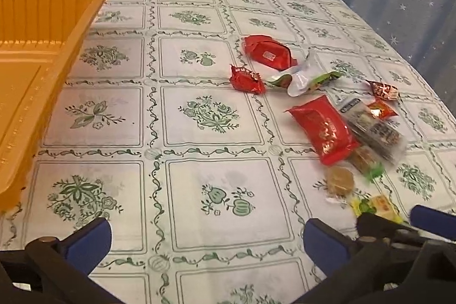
Determine the vector, in millimetres, from the camera's origin to the red packet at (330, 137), with components along x right, y up, z forward.
(103, 6, 251)
